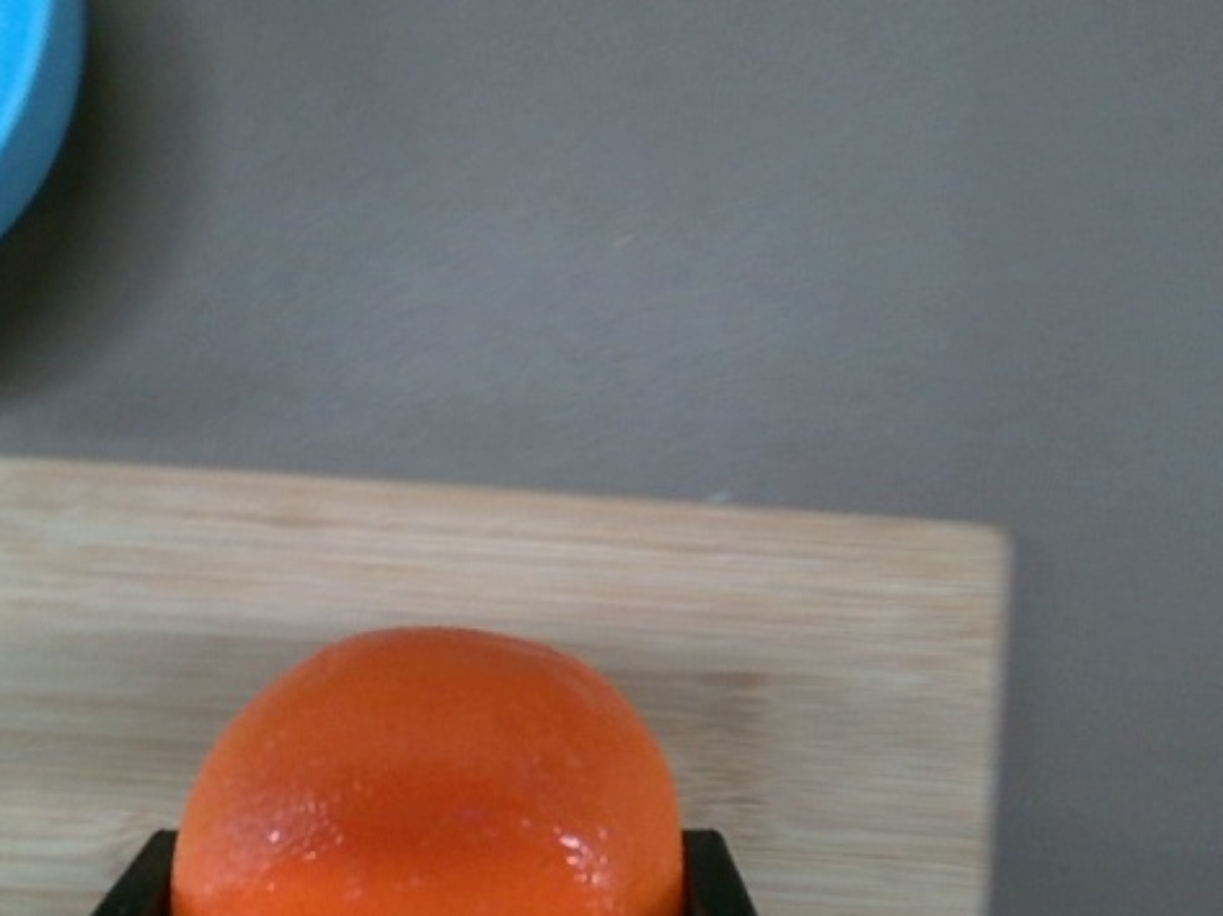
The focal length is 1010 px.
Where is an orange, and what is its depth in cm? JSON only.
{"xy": [425, 886], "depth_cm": 11.9}
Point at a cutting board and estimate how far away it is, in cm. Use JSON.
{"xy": [810, 658], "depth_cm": 21.2}
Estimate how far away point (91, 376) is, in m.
0.223
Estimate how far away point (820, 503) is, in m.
0.225
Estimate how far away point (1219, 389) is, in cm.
22.7
